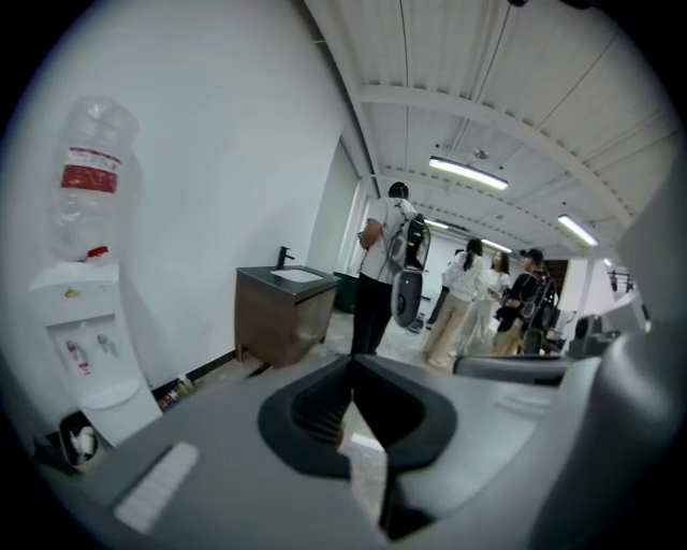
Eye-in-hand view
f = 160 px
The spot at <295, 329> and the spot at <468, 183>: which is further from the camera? The spot at <468, 183>
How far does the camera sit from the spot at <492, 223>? About 10.8 feet
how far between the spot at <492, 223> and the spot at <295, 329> About 16.4 feet
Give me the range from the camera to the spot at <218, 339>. About 2.9 feet
